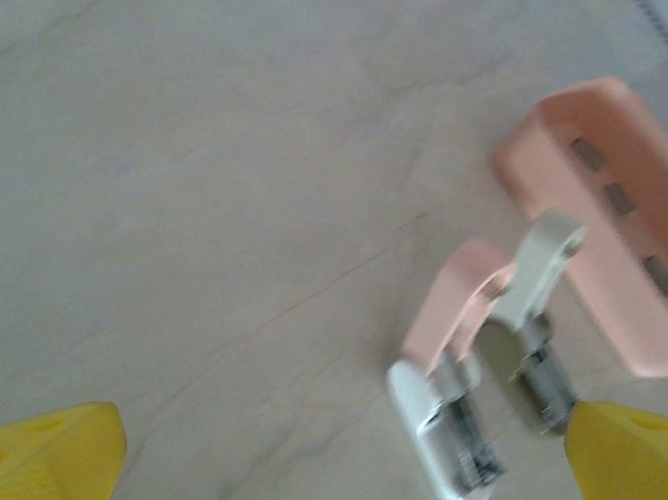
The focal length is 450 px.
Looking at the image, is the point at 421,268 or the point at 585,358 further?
the point at 585,358

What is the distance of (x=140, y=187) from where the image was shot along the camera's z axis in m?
0.181

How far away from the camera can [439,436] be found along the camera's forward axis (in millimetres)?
177

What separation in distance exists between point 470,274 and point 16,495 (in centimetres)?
12.4

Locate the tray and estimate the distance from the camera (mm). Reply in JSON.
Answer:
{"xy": [652, 336], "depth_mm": 242}

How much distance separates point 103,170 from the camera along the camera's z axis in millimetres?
178

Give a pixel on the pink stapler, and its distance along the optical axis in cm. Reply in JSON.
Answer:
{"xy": [453, 312], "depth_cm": 15.1}

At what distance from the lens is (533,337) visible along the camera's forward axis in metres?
0.209

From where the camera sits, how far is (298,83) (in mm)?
242

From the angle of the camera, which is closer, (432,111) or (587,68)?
(432,111)

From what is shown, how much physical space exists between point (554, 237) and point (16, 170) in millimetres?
203

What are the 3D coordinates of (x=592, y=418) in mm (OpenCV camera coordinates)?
(49, 32, 83)

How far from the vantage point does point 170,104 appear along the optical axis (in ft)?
0.664

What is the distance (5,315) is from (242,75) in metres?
0.149

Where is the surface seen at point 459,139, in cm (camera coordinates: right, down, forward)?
(7.9, -6.9, 28.1)

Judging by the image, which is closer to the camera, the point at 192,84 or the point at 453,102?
the point at 192,84

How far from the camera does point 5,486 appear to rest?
6.3 centimetres

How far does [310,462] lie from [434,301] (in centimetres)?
7.5

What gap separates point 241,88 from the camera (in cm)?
22.3
